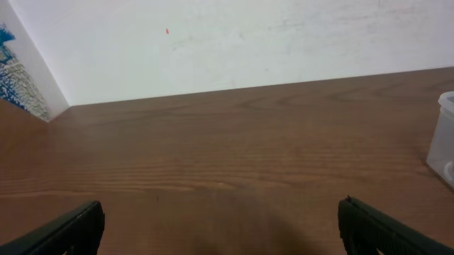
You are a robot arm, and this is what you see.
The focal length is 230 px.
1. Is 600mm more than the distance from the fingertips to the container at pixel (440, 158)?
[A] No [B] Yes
B
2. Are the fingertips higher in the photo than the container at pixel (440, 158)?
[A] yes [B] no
B
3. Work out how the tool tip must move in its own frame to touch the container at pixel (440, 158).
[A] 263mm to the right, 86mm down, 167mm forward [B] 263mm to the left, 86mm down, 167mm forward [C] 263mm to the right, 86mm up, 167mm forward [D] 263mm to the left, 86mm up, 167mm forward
A
